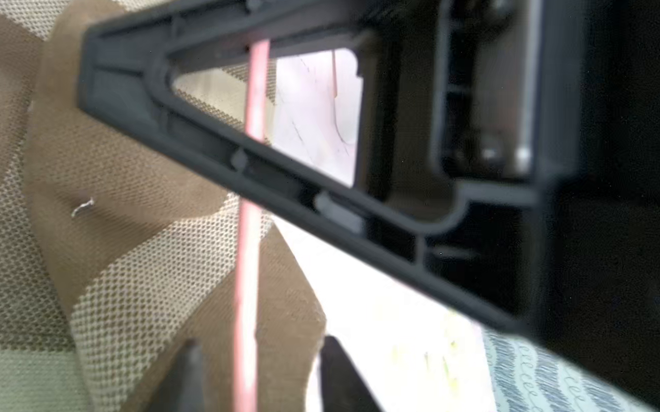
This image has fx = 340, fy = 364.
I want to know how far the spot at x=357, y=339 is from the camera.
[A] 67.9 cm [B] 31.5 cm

B

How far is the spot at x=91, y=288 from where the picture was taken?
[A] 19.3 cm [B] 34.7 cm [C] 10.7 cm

C

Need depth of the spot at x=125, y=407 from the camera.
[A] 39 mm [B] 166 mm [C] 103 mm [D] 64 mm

C

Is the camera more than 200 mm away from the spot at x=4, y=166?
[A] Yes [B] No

B

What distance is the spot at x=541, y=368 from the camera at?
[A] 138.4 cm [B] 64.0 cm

B

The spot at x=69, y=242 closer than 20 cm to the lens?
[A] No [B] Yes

B

